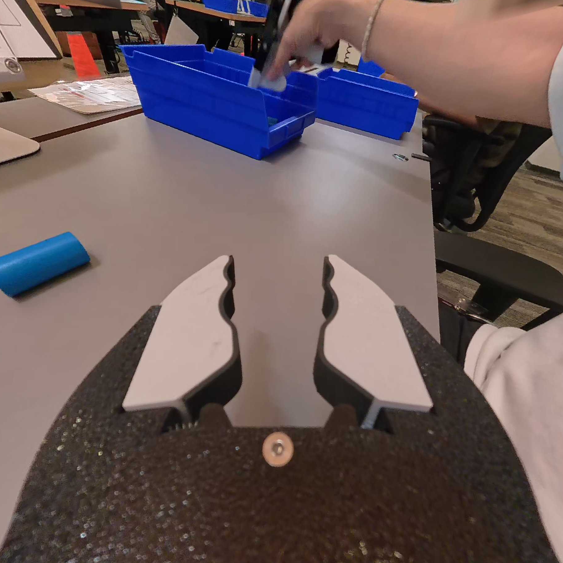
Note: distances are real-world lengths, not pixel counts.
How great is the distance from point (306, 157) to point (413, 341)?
1.534 ft

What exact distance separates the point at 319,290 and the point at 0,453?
0.243m

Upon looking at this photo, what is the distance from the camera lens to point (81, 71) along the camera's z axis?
2.452 m

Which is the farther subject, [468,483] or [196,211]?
[196,211]

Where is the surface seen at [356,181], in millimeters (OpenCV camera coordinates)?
(130, -176, 434)

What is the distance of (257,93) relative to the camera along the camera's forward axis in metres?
0.351

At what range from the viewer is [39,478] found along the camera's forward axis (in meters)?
0.048

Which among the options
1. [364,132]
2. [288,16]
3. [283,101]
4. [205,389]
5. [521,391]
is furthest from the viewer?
[364,132]

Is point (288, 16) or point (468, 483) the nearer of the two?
point (468, 483)

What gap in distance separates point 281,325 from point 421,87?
0.376 m

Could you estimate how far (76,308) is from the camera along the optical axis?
0.664 feet

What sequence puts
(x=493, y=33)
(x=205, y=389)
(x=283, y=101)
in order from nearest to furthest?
(x=205, y=389) → (x=493, y=33) → (x=283, y=101)

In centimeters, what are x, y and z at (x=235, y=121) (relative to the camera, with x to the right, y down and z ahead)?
(-7.6, -26.0, 40.0)

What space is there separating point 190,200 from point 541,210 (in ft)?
10.427

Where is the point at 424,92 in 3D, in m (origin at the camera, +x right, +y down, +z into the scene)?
(0.197, -0.262, 0.343)

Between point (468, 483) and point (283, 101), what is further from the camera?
point (283, 101)

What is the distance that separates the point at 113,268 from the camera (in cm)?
23.4

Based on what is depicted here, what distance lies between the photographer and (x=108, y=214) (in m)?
0.283

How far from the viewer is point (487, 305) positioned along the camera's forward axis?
416 millimetres

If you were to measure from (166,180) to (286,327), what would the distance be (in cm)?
27.6

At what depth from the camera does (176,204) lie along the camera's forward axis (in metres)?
0.314

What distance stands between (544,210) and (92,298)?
3.337 metres

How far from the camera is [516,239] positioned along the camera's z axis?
1842 mm
